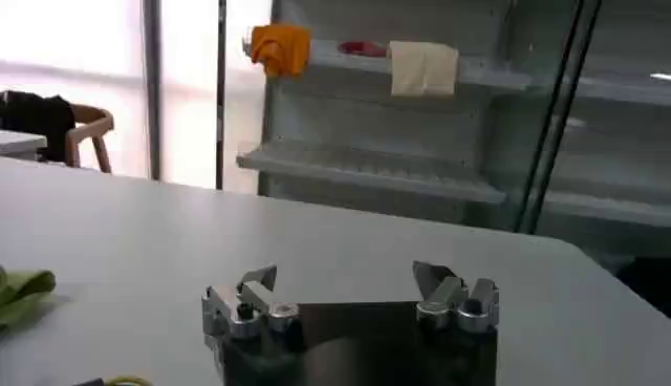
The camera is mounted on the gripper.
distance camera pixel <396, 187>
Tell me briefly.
1.147 m or so.
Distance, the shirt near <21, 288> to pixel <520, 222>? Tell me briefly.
Just about 1.108 m.
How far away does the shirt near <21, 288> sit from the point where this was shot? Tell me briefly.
It's 0.301 m away.
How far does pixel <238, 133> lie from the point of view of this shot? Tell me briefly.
Its depth is about 1.766 m.
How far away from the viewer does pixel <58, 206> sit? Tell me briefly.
The depth is 0.499 m.
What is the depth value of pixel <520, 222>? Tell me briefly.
Looks like 1.042 m.
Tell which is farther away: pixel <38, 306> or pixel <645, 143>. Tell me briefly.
Pixel <645, 143>.
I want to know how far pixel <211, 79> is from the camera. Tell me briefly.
Looks like 1.719 m.
